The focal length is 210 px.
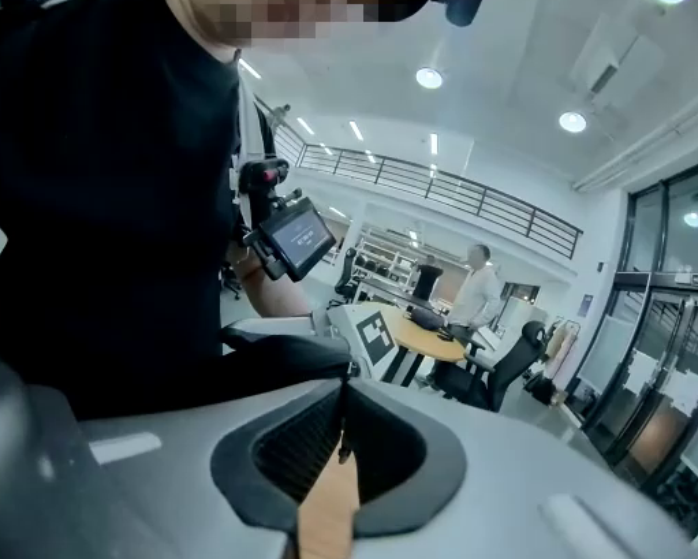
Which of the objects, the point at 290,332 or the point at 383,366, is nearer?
the point at 290,332

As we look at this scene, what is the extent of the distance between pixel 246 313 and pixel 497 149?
5.31m

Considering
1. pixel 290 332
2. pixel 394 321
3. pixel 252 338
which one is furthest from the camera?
pixel 394 321

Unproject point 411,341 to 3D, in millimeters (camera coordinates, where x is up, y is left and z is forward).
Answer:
(-416, -425, 1340)

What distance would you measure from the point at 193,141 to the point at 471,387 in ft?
5.55

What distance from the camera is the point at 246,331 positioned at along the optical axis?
140mm

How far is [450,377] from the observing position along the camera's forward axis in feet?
4.48

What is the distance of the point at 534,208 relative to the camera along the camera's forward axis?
10.271 feet

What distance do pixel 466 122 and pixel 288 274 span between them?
470.2 centimetres

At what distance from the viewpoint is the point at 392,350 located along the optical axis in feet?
0.80

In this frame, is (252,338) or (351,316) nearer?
(252,338)

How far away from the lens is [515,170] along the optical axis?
3.20m

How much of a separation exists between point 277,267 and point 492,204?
15.175ft

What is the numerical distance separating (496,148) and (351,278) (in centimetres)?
393.0

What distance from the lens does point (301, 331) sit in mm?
190

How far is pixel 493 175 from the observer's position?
3.43m

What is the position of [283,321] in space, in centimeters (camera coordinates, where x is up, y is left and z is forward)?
(-3.8, 5.9, 17.9)

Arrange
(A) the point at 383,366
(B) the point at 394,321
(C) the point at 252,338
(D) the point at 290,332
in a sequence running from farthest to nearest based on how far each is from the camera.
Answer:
1. (B) the point at 394,321
2. (A) the point at 383,366
3. (D) the point at 290,332
4. (C) the point at 252,338

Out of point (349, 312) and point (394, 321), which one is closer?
point (349, 312)

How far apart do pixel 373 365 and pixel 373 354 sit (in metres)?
0.01

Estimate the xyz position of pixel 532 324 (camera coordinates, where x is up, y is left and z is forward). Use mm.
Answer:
(-339, -1375, 1245)

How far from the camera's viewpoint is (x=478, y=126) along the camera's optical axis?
118.72 inches

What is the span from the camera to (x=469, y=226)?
3.69 m
